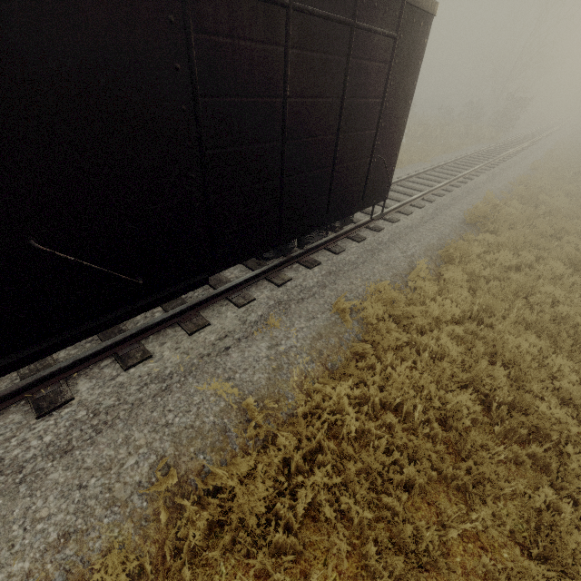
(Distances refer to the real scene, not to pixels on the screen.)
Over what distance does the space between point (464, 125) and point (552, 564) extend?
33731 millimetres

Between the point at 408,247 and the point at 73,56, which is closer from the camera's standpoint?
the point at 73,56

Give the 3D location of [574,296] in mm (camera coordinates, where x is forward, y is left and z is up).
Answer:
(6992, -6828, -142)

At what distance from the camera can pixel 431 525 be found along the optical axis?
10.3 ft

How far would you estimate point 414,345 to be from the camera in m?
5.36

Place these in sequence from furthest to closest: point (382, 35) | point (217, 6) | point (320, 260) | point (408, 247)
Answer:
point (408, 247) > point (320, 260) > point (382, 35) > point (217, 6)

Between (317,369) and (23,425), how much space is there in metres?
3.91

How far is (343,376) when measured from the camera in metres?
4.79

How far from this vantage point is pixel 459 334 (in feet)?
18.8

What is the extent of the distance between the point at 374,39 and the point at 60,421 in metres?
7.01

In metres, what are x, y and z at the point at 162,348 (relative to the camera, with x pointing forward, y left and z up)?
(4.57, 2.01, -0.91)

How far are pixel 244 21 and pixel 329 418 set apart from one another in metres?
4.86

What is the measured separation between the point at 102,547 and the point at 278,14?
233 inches

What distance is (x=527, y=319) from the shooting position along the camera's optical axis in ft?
20.5

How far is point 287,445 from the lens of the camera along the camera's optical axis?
387 cm

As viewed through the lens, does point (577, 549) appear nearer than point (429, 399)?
Yes

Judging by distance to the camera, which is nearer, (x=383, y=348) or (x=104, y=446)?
(x=104, y=446)

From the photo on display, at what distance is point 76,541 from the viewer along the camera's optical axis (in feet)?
9.31

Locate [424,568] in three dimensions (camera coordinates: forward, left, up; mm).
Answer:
(3100, -1429, -2969)

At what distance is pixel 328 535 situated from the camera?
11.0ft

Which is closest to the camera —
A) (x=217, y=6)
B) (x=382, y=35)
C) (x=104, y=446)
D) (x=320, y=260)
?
(x=217, y=6)

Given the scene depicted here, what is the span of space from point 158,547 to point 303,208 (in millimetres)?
4930

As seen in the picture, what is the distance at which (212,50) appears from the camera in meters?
2.93
